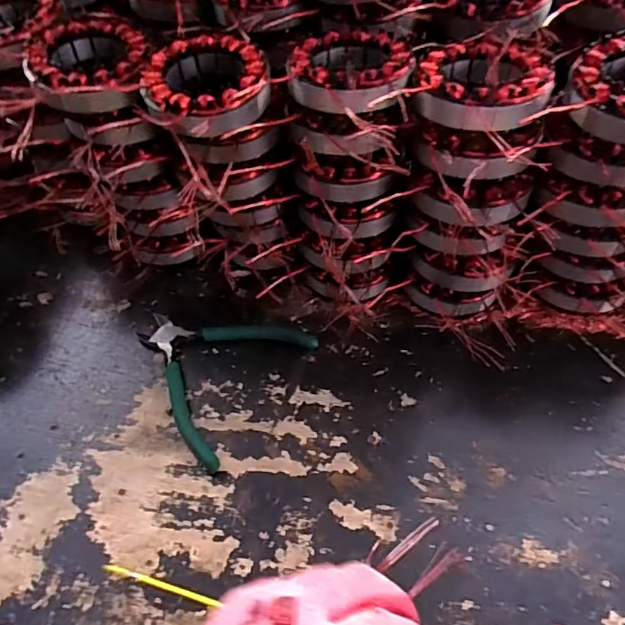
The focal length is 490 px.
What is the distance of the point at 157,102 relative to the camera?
323 mm

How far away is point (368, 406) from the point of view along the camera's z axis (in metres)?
0.380

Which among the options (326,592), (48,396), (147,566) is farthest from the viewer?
(48,396)

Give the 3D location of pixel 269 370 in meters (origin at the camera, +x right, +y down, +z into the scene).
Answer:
(-0.035, 0.048, 0.404)

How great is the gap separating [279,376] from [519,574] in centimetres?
21.3

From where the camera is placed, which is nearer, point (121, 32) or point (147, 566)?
point (147, 566)

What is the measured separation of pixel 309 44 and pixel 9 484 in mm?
385

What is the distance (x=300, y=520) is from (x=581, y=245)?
281 mm

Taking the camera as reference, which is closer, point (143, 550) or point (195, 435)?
point (143, 550)

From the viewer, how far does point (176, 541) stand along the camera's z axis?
12.71 inches

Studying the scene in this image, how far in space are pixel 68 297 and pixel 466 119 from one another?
14.70 inches

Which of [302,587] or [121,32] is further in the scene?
[121,32]

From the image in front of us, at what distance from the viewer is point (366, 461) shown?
35.3 centimetres

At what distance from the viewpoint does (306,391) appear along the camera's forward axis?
0.389 meters

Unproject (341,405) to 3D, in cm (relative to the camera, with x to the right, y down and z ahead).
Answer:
(2.3, 7.2, 38.1)

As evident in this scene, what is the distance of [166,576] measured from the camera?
30.8 centimetres

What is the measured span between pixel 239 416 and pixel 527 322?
0.834 feet

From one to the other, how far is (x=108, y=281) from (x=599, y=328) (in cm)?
44.0

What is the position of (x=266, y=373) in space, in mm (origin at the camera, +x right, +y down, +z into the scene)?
(-37, 50, 402)

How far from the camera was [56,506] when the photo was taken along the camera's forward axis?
1.113 feet

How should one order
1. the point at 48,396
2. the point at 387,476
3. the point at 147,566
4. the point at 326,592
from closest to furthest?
the point at 326,592, the point at 147,566, the point at 387,476, the point at 48,396

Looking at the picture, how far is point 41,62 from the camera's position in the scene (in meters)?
0.335

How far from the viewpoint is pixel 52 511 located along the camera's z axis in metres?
0.337
